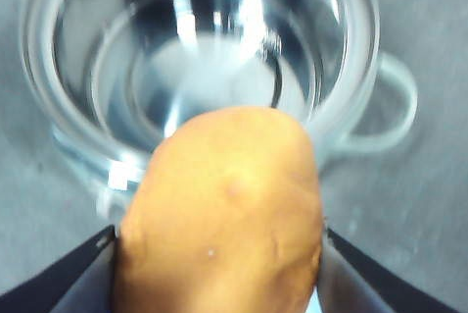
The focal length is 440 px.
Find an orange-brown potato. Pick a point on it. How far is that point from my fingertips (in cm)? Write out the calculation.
Where the fingertips would meet: at (216, 237), depth ≈ 13.4 cm
Orange-brown potato: at (220, 241), depth ≈ 10.3 cm
Ahead = object depth - fingertip depth = 10.3 - 13.4 = -3.1 cm
Right of the fingertips ≈ 0.1 cm
Down from the fingertips ≈ -0.5 cm
Total distance = √(ahead² + right² + down²) = √((-3.1)² + 0.1² + (-0.5)²) = 3.1 cm
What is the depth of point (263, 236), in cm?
10.4
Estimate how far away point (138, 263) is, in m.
0.109
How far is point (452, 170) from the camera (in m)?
0.395
